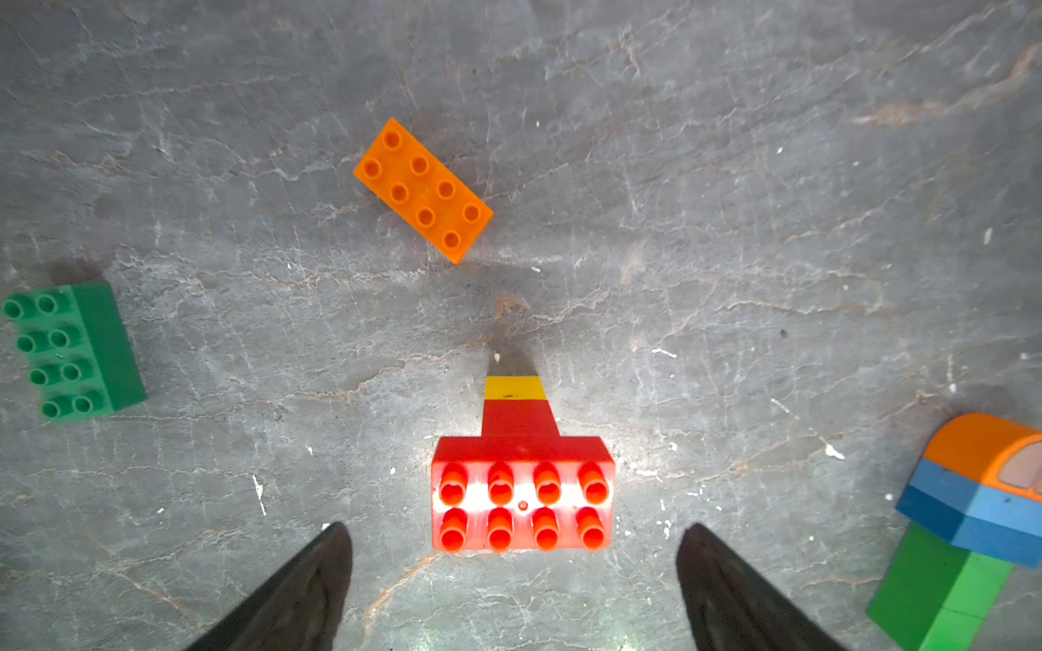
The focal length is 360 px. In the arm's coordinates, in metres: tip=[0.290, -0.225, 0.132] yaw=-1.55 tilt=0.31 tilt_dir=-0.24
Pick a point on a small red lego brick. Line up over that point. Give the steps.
Small red lego brick: pixel (522, 484)
Going straight down, the gripper lands at: (510, 470)
Error right in the picture: about 0.005 m
Error up in the picture: about -0.005 m
Picture right, in the arm's axes = (cos(yaw), sin(yaw)) = (cos(-1.55), sin(-1.55)) = (0.021, -1.000)
Picture up, in the arm's axes = (-sin(yaw), cos(yaw)) = (1.000, 0.021)
Move = error right * picture right + error up * picture up = 0.005 * (0.021, -1.000) + (-0.005) * (1.000, 0.021) = (-0.005, -0.005) m
New position = tip + move = (0.290, -0.225) + (-0.005, -0.005) = (0.285, -0.230) m
Distance to move = sqrt((-0.005)^2 + (-0.005)^2) = 0.007 m
Lined up before moving (within 0.02 m)? 0.007 < 0.02, so yes
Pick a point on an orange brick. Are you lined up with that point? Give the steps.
Orange brick: pixel (399, 170)
Going straight down, the gripper lands at: (510, 470)
Error right in the picture: about -0.048 m
Error up in the picture: about 0.108 m
Picture right, in the arm's axes = (cos(yaw), sin(yaw)) = (cos(-1.55), sin(-1.55)) = (0.021, -1.000)
Picture up, in the arm's axes = (-sin(yaw), cos(yaw)) = (1.000, 0.021)
Move = error right * picture right + error up * picture up = -0.048 * (0.021, -1.000) + 0.108 * (1.000, 0.021) = (0.107, 0.050) m
New position = tip + move = (0.290, -0.225) + (0.107, 0.050) = (0.397, -0.175) m
Distance to move = sqrt(0.107^2 + 0.050^2) = 0.118 m
Lined up (within 0.02 m)? 0.118 >= 0.02, so no
